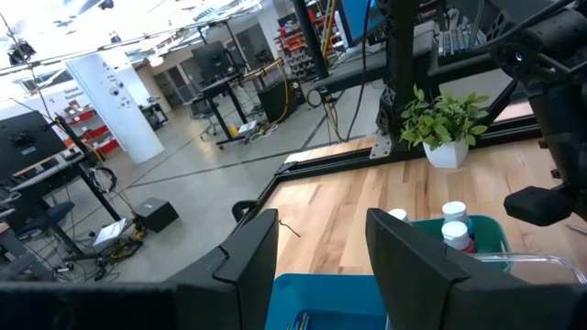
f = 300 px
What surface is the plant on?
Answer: A light wooden tabletop.
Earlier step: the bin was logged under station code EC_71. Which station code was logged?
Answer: The bin was logged under station code EC_71.
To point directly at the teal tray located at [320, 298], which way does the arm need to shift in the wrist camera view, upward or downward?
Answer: down
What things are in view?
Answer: Black gripper fingers, a blue bin, a green bin, white-capped bottles, a potted plant, a black robot arm, desks and monitors.
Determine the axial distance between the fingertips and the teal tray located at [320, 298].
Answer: 242 mm
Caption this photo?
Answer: A robot gripper's view of a wooden workbench with bins, bottles and a potted plant in a large workshop.
